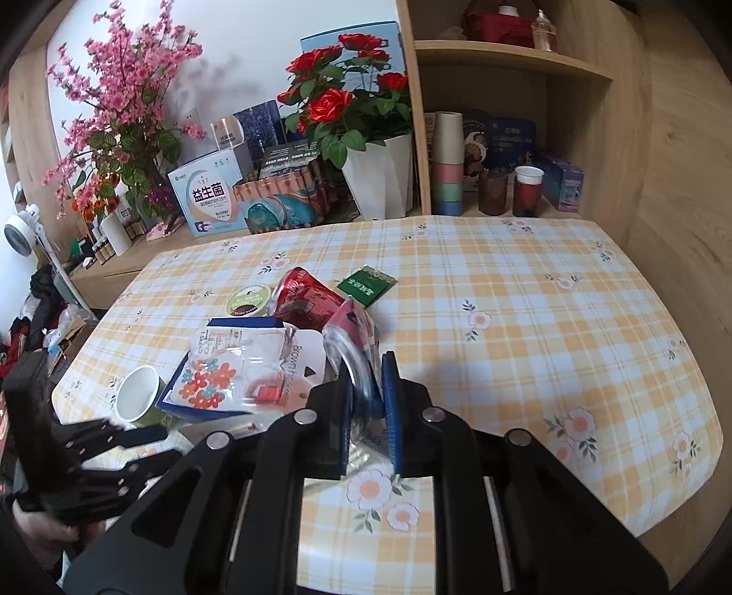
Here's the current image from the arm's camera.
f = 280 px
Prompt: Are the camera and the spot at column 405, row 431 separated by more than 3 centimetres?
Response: Yes

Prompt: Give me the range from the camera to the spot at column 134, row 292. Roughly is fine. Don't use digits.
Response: Fifty-four centimetres

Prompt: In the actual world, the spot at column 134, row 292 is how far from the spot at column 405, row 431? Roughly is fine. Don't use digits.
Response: Seventy-six centimetres

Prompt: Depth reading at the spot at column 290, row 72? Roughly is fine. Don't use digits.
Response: Thirty-eight centimetres

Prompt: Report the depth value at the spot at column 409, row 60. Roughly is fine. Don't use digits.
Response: Thirty-five centimetres

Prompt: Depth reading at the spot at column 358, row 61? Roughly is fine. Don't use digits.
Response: Thirty-eight centimetres

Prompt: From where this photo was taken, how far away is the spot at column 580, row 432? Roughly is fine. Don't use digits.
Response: Nineteen centimetres

